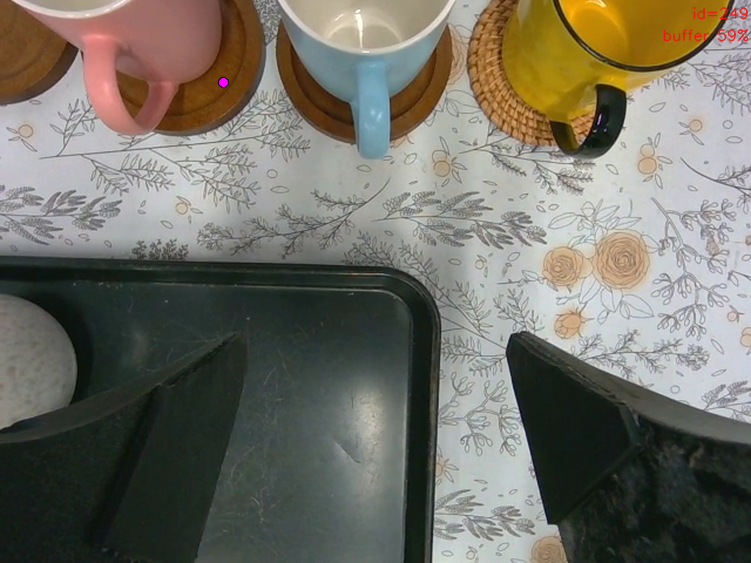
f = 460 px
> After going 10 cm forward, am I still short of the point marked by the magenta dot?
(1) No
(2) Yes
2
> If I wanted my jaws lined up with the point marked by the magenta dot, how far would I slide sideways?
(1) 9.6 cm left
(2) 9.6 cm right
1
